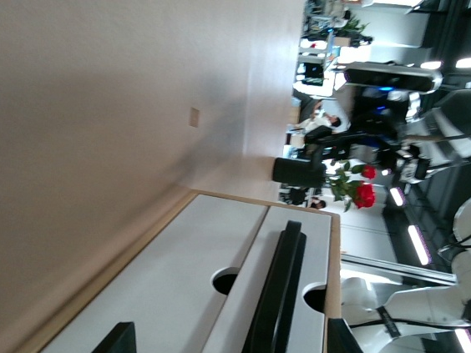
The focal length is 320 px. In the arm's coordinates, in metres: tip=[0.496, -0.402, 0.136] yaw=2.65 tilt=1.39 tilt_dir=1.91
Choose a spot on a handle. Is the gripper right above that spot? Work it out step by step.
Handle: at (272, 322)
Spot straight below the gripper: (6, 272)
Offset right in the picture ≈ 0.028 m
Offset up in the picture ≈ -0.051 m
Picture right, in the arm's axes = (cos(yaw), sin(yaw)) = (cos(2.65), sin(2.65)) = (-0.882, 0.472)
Picture up, in the arm's axes = (-sin(yaw), cos(yaw)) = (-0.472, -0.882)
Move = offset right × picture right + offset up × picture up = 0.028 × (-0.882, 0.472) + (-0.051) × (-0.472, -0.882) = (-0.001, 0.058) m
Goal = tip + move = (0.496, -0.402) + (-0.001, 0.058) = (0.495, -0.344) m
Distance to move = √((-0.001)² + 0.058²) = 0.058 m
Lined up (within 0.02 m)? 0.058 ≥ 0.02, so no
